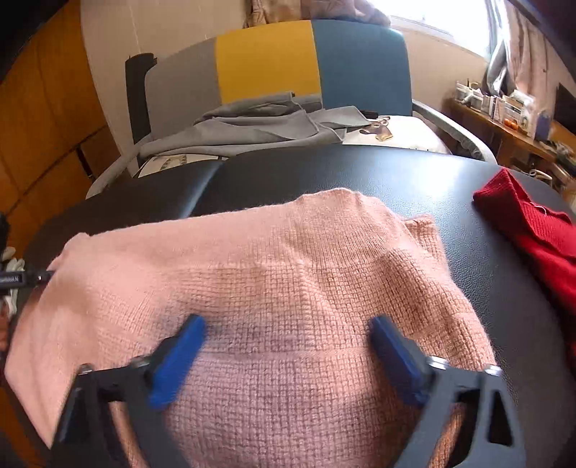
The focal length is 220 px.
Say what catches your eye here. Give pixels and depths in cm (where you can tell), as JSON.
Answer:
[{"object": "pink sweater", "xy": [274, 288], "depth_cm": 11.6}, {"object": "red garment", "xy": [533, 230]}, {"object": "grey garment", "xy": [252, 126], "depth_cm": 60.3}]

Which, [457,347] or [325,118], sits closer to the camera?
[457,347]

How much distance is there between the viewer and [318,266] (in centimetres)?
12.6

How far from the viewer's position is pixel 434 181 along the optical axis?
0.23 m

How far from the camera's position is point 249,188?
263mm

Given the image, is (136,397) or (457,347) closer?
(136,397)

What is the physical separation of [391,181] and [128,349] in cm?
29.7

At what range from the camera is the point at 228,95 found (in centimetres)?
67.1

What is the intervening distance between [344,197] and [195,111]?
0.87m

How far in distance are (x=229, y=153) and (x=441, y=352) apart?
0.64 meters

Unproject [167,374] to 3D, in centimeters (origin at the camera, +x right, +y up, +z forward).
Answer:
(-4.6, -4.7, 6.7)

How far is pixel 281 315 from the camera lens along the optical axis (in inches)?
4.17

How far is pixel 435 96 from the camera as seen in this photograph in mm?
771

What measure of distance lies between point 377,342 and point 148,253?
0.16 meters

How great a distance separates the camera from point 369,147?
0.31m

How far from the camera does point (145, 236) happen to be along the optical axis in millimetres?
160

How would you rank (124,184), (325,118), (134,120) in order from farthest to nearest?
1. (134,120)
2. (325,118)
3. (124,184)

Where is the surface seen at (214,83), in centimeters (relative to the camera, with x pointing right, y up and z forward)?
(-28.2, 65.3, 64.1)
